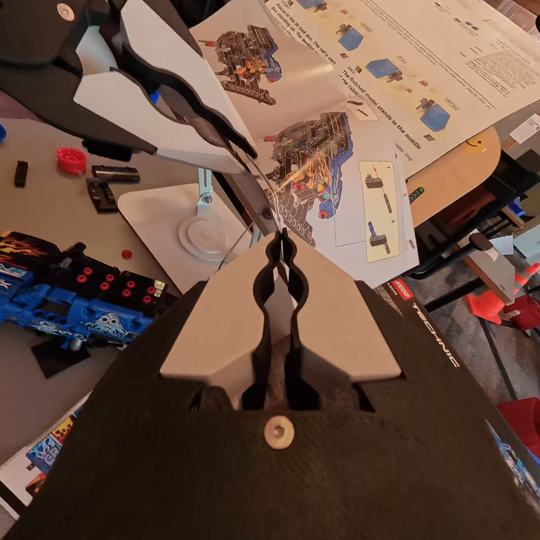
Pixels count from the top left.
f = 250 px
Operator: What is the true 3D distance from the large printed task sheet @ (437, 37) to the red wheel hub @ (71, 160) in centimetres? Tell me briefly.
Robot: Around 47.0 cm.
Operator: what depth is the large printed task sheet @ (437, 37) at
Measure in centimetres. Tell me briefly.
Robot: Looks like 25.8 cm.
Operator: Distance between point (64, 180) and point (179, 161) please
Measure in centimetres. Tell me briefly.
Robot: Around 28.0 cm, point to point.
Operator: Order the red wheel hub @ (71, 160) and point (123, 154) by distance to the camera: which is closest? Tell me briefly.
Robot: The closer one is point (123, 154).
